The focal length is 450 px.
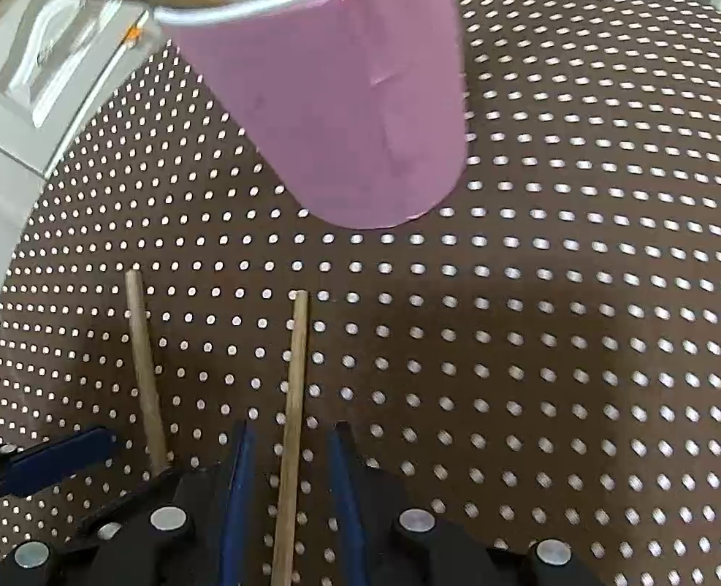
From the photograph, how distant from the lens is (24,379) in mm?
187

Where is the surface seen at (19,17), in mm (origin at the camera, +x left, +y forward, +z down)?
(411, 370, -371)

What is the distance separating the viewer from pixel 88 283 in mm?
194

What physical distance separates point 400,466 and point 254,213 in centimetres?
11.6

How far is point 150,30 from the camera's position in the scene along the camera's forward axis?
1.928 ft

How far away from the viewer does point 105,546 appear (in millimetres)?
59

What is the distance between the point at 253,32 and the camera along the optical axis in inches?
3.19

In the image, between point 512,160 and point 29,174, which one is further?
point 29,174

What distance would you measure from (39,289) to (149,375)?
10.3cm

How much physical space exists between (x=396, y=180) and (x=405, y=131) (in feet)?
0.074

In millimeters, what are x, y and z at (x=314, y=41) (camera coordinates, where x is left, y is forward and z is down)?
(8, 84, -53)

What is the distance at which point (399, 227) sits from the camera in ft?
0.546

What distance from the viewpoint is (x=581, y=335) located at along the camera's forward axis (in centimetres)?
14.0

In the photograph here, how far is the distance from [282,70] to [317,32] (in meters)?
0.015

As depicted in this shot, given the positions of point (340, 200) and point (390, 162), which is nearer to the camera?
point (390, 162)

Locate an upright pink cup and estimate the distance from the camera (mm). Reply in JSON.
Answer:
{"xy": [348, 88], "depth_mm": 100}

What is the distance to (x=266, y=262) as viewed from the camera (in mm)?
174

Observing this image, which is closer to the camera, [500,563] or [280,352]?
[500,563]
